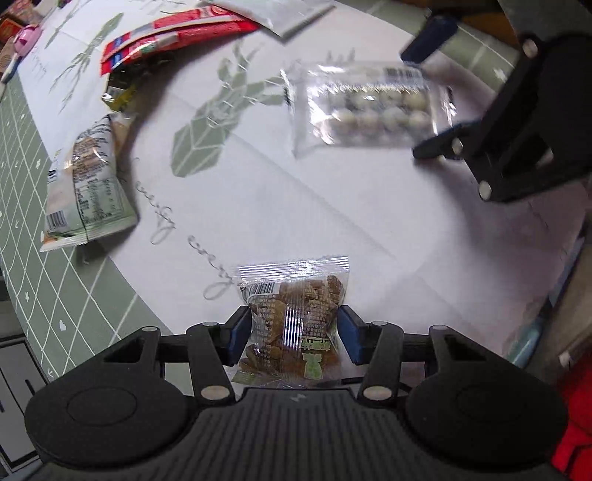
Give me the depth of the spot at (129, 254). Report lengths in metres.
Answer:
The depth is 0.188 metres.
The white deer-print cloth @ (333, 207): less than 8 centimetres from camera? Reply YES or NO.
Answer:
NO.
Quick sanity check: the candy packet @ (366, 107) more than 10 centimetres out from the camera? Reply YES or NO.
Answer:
YES.
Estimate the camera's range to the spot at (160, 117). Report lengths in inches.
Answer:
The spot at (160, 117) sits about 7.3 inches away.
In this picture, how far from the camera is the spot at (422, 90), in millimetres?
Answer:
It's about 148 millimetres away.
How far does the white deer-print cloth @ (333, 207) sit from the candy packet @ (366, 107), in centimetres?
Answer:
~7.1 centimetres
